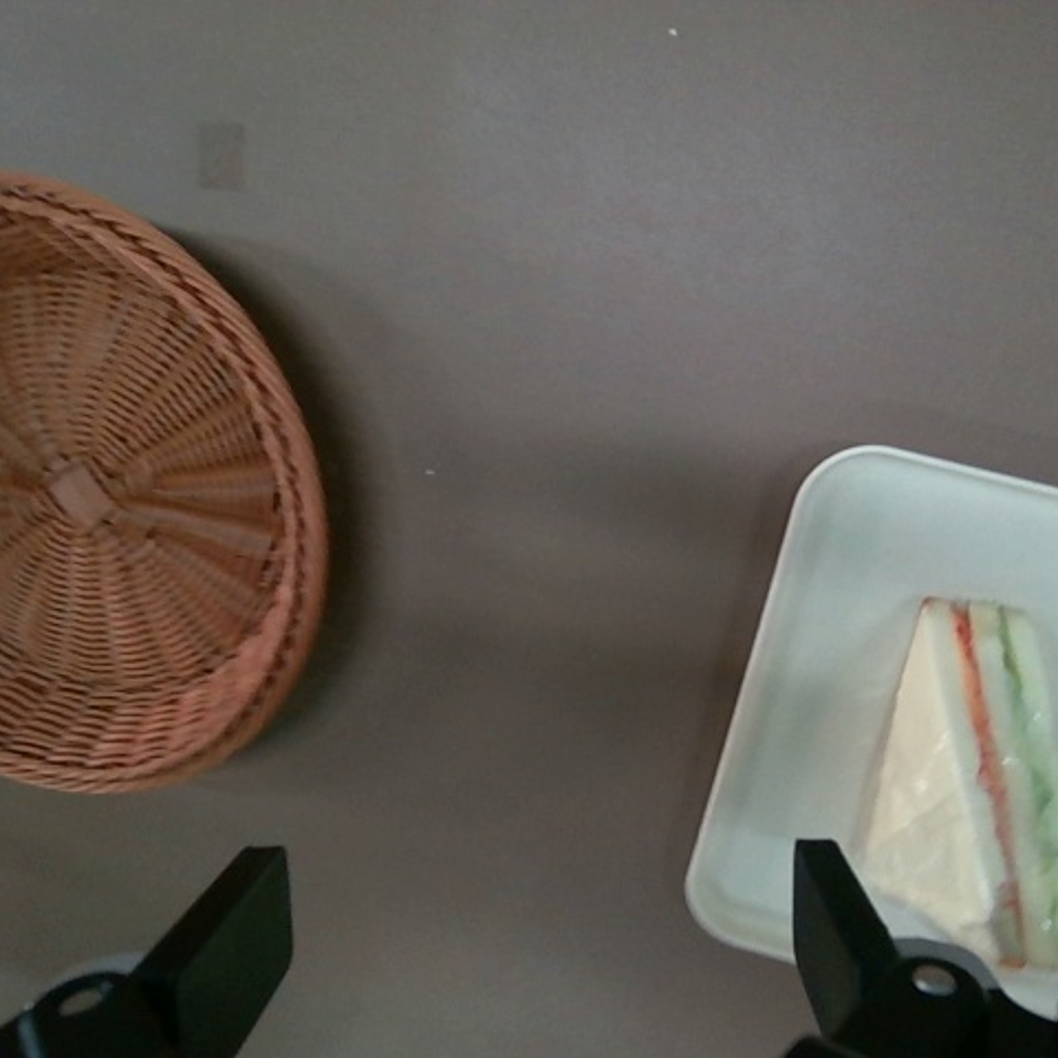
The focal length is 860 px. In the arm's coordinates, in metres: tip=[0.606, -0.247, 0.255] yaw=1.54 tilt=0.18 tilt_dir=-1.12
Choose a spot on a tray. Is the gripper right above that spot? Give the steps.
Tray: pixel (768, 726)
Where the gripper would land: (656, 519)
Error right in the picture ≈ 0.055 m
Error up in the picture ≈ -0.101 m
Picture right, in the arm's axes = (cos(yaw), sin(yaw)) = (cos(1.54), sin(1.54)) = (0.031, 1.000)
Picture up, in the arm's axes = (-sin(yaw), cos(yaw)) = (-1.000, 0.031)
Move = error right * picture right + error up * picture up = 0.055 * (0.031, 1.000) + (-0.101) * (-1.000, 0.031) = (0.103, 0.052) m
Goal = tip + move = (0.606, -0.247) + (0.103, 0.052) = (0.709, -0.195) m
Distance to move = sqrt(0.103^2 + 0.052^2) = 0.115 m
Lined up (within 0.02 m)? 0.115 >= 0.02, so no
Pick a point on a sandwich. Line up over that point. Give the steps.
Sandwich: pixel (984, 776)
Where the gripper would land: (656, 519)
Error right in the picture ≈ 0.139 m
Error up in the picture ≈ -0.089 m
Picture right, in the arm's axes = (cos(yaw), sin(yaw)) = (cos(1.54), sin(1.54)) = (0.031, 1.000)
Picture up, in the arm's axes = (-sin(yaw), cos(yaw)) = (-1.000, 0.031)
Move = error right * picture right + error up * picture up = 0.139 * (0.031, 1.000) + (-0.089) * (-1.000, 0.031) = (0.093, 0.136) m
Goal = tip + move = (0.606, -0.247) + (0.093, 0.136) = (0.699, -0.111) m
Distance to move = sqrt(0.093^2 + 0.136^2) = 0.165 m
Already lined up (within 0.02 m)? 0.165 >= 0.02, so no
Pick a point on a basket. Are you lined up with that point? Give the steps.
Basket: pixel (73, 474)
Where the gripper would land: (656, 519)
Error right in the picture ≈ -0.298 m
Error up in the picture ≈ 0.020 m
Picture right, in the arm's axes = (cos(yaw), sin(yaw)) = (cos(1.54), sin(1.54)) = (0.031, 1.000)
Picture up, in the arm's axes = (-sin(yaw), cos(yaw)) = (-1.000, 0.031)
Move = error right * picture right + error up * picture up = -0.298 * (0.031, 1.000) + 0.020 * (-1.000, 0.031) = (-0.029, -0.297) m
Goal = tip + move = (0.606, -0.247) + (-0.029, -0.297) = (0.577, -0.544) m
Distance to move = sqrt((-0.029)^2 + (-0.297)^2) = 0.298 m
Lined up (within 0.02 m)? 0.298 >= 0.02, so no
